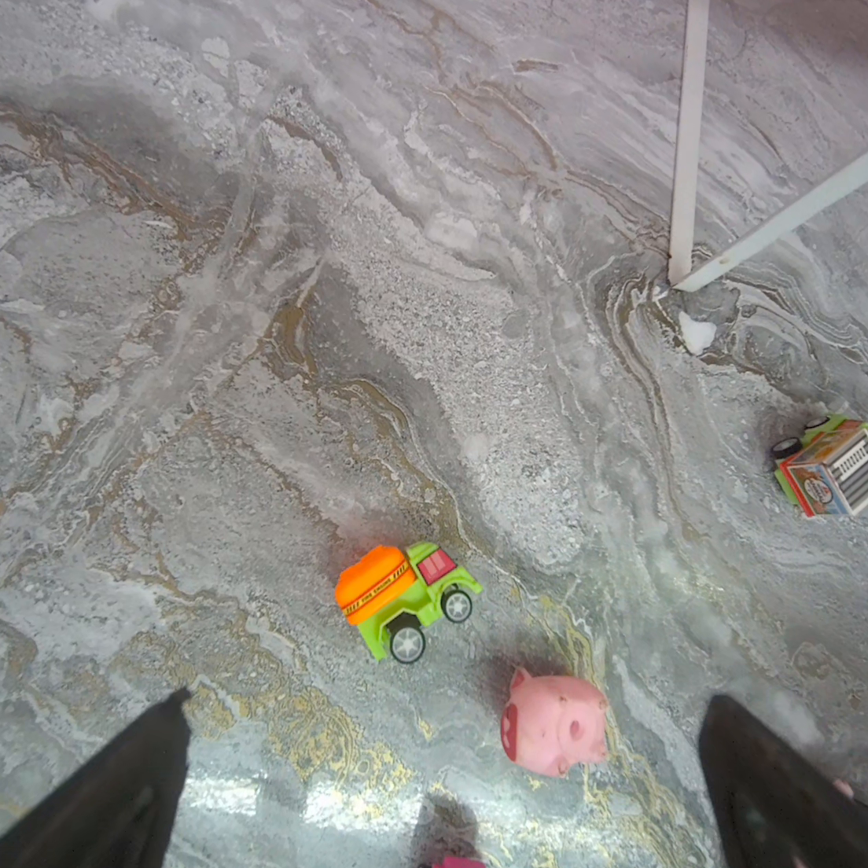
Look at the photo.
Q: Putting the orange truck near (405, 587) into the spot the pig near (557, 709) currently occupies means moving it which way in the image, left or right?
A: right
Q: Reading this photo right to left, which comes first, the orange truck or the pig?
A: the pig
